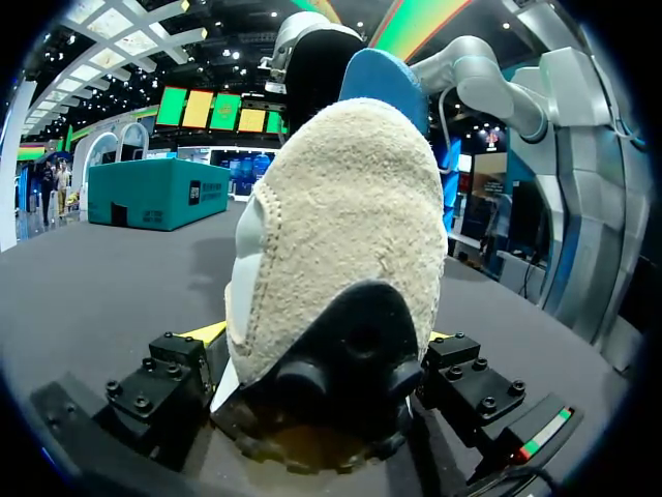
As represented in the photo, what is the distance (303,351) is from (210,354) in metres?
0.06

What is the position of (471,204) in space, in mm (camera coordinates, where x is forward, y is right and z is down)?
(4227, 3498, -986)

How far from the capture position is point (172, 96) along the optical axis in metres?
3.96

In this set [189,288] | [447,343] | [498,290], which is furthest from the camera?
[498,290]

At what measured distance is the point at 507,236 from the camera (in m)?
1.58

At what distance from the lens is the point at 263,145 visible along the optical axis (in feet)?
17.56

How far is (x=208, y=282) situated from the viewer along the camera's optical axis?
197mm

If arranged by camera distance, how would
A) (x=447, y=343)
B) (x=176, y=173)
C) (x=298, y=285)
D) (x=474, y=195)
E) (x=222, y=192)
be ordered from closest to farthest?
(x=298, y=285) < (x=447, y=343) < (x=176, y=173) < (x=222, y=192) < (x=474, y=195)

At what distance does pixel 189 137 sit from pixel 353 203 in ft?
21.72

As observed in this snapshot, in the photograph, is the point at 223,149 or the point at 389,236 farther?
the point at 223,149

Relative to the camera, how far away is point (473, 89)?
285 millimetres

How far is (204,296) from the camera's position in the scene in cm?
16.9

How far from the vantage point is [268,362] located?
0.169 ft

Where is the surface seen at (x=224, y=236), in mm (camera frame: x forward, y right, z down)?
(372, -177, -18)

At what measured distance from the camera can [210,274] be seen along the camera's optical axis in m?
0.21

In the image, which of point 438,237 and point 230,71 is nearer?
point 438,237

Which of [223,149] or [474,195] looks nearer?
[474,195]

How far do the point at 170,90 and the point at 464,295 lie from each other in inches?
288.88

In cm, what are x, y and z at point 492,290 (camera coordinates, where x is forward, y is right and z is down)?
(26.3, 26.9, 7.0)

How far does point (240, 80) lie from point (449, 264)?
22.084 feet

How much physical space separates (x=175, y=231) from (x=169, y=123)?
256.27 inches

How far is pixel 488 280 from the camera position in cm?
31.3

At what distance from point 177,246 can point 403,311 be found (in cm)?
32.8
